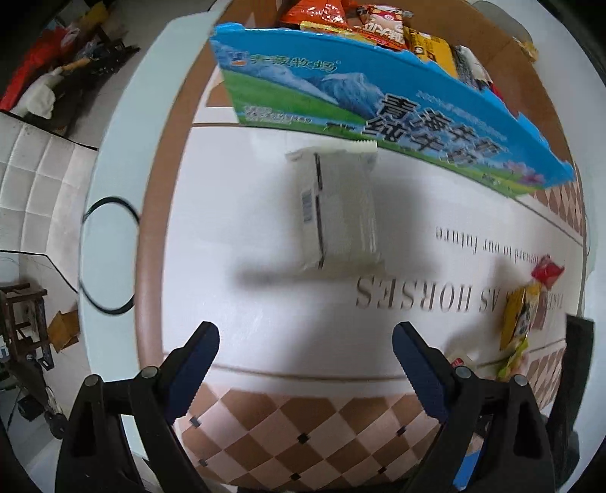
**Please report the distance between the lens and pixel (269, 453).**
18.7 centimetres.

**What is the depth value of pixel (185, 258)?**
17.1 centimetres.

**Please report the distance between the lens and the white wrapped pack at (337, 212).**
17.5 centimetres.

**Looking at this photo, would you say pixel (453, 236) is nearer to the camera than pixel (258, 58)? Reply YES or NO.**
NO.

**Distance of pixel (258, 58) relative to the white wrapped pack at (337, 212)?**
12.3 centimetres.

